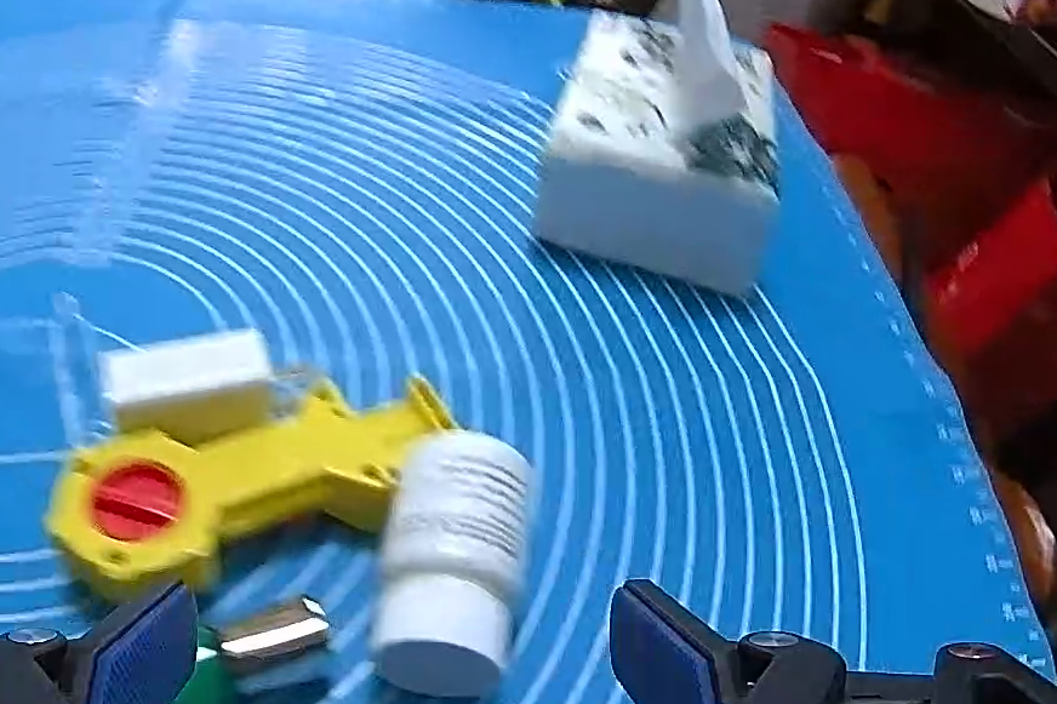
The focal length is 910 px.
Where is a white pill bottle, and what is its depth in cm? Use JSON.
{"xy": [452, 561], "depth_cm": 20.9}
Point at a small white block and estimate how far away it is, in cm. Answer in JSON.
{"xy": [186, 379], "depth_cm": 23.9}
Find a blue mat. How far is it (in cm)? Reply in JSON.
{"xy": [301, 167], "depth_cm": 37.3}
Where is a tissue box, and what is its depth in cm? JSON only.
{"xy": [664, 167], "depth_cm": 30.9}
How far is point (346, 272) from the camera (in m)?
0.33
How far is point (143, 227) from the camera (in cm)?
33.8
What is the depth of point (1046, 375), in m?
0.68
